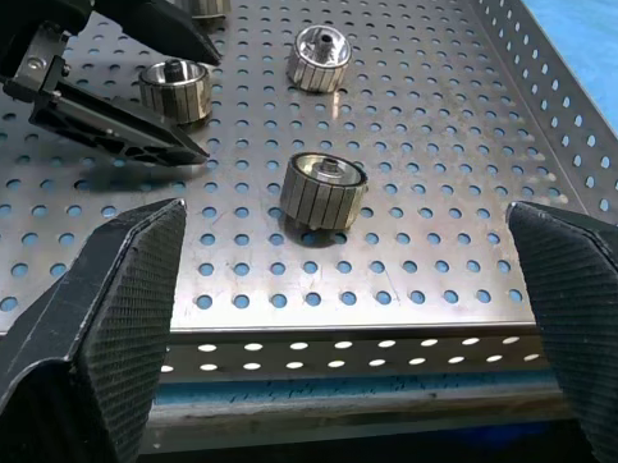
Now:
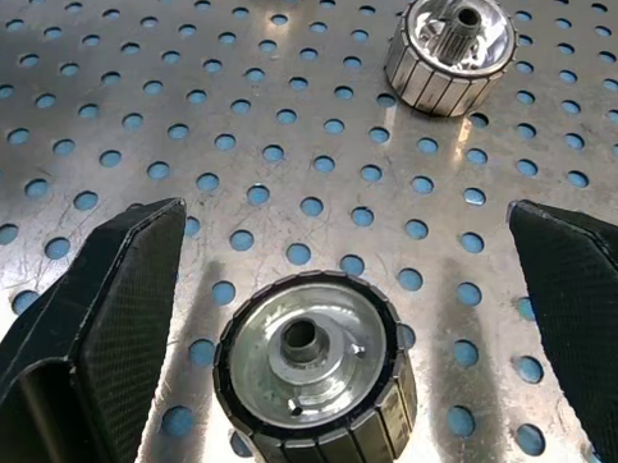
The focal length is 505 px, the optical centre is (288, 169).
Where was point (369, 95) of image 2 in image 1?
[283, 88]
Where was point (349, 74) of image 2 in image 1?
[269, 80]
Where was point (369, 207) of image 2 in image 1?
[301, 140]
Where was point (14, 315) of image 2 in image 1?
hidden
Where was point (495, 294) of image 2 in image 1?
[369, 164]
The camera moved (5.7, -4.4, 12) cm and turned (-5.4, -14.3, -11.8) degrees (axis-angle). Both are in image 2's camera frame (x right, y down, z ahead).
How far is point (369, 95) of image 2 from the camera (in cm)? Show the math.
Match in image 1: (283, 88)
Lens distortion: small
Without the rotation = (283, 88) rotated by (5.4, 14.3, 11.8) degrees = (435, 49)
Shift in x = 435 - 369 = 66 px
Pixels from centre = 435 - 288 = 147 px
Depth = (focal length · move right - pixels from centre · move ahead) / shift = (505 · 5.7 - 147 · 12) / 66 = (2878.5 - 1764) / 66 = 1114.5 / 66 = 16.9 cm
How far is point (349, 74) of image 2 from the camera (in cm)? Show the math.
Match in image 1: (269, 80)
Lens distortion: small
Without the rotation = (269, 80) rotated by (5.4, 14.3, 11.8) degrees = (422, 38)
Shift in x = 422 - 349 = 73 px
Pixels from centre = 422 - 288 = 134 px
Depth = (focal length · move right - pixels from centre · move ahead) / shift = (505 · 5.7 - 134 · 12) / 73 = (2878.5 - 1608) / 73 = 1270.5 / 73 = 17.4 cm
